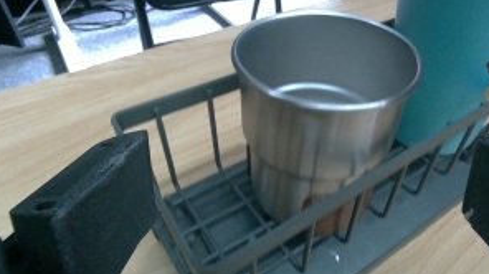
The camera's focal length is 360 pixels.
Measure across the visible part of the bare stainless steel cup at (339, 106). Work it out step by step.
Physical span ≈ 6.6 cm
Edge pixels: (244, 122), (408, 96)
Apparent span = sqrt((408 - 244)^2 + (122 - 96)^2) = 166 px
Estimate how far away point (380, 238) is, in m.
0.214
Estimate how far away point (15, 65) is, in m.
1.489
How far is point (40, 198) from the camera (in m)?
0.063
